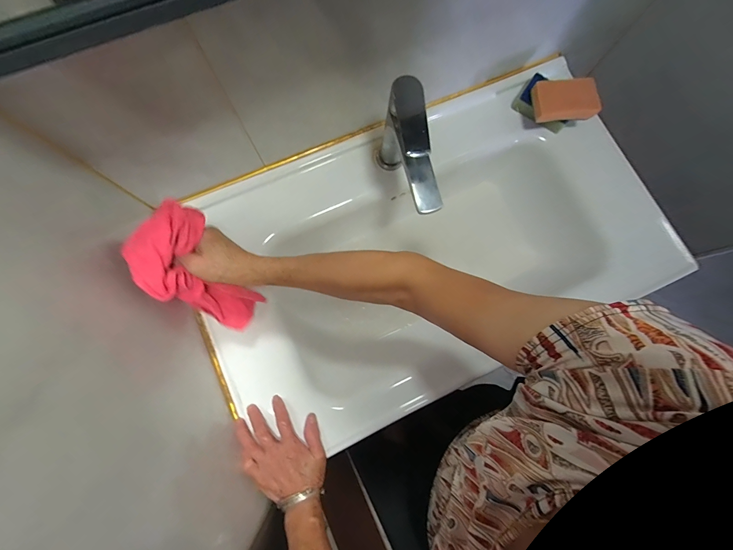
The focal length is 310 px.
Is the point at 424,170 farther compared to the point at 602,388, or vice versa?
the point at 424,170

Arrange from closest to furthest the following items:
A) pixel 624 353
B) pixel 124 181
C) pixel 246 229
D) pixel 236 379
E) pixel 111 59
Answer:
1. pixel 624 353
2. pixel 111 59
3. pixel 124 181
4. pixel 236 379
5. pixel 246 229

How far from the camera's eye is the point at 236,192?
0.53 metres

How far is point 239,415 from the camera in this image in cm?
47.4

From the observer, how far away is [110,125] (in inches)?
14.90

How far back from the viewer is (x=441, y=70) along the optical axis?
0.52m

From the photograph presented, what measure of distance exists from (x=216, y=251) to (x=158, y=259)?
0.194 feet

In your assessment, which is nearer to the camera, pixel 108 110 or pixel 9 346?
pixel 9 346

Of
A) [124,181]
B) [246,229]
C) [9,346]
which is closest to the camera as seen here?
[9,346]

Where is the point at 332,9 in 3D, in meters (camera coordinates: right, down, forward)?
(-0.046, -0.362, 0.428)

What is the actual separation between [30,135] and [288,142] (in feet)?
1.02

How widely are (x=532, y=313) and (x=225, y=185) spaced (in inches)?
19.02

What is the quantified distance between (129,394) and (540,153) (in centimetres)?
74.0

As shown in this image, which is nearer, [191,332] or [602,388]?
[602,388]

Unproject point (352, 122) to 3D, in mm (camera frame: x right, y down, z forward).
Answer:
(-24, -258, 530)

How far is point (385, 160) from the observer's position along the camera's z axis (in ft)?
1.85

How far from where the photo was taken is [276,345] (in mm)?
517

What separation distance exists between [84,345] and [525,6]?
842 mm

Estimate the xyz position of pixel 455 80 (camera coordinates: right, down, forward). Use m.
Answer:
(0.153, -0.336, 0.543)

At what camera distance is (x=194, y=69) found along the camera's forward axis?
0.38m

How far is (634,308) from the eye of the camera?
0.21 metres

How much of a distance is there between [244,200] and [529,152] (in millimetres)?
548

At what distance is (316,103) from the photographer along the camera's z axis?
506mm
